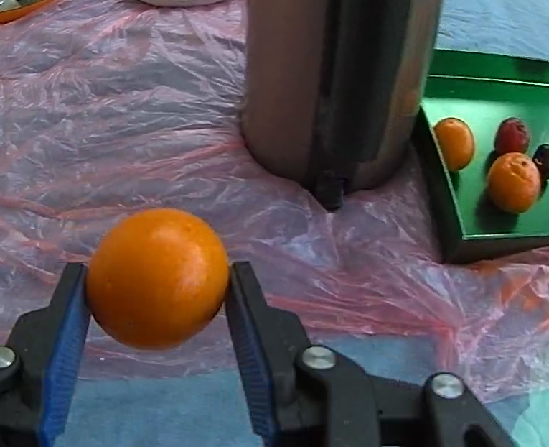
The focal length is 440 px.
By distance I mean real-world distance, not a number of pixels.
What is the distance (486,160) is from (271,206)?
201mm

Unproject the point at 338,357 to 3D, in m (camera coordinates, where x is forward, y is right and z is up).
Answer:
(0.088, 0.014, -0.028)

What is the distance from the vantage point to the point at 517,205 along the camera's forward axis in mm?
301

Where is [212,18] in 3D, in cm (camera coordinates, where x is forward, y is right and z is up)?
(44.4, -6.1, 22.3)

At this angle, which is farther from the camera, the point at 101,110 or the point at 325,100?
the point at 101,110

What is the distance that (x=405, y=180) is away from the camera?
1.118 ft

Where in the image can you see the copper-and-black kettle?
(342, 1)

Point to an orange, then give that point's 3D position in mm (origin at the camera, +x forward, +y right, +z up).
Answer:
(157,277), at (101, -27, -13)

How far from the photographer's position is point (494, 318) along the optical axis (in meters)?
0.260

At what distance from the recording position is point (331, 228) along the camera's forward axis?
0.297 m

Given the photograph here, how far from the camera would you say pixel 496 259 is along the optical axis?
0.282m

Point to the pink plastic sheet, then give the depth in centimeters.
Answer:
(41,123), 34.8 centimeters

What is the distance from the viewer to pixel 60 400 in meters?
0.076

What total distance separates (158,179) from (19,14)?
0.362 meters

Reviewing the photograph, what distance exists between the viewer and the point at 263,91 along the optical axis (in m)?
0.300

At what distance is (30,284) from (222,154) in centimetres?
17.5

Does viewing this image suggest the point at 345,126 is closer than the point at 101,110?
Yes

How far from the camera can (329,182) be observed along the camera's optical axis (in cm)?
31.0

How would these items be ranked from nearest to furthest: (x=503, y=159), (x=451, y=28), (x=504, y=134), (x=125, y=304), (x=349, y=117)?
(x=125, y=304), (x=349, y=117), (x=503, y=159), (x=504, y=134), (x=451, y=28)

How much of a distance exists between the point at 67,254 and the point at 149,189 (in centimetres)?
7.4
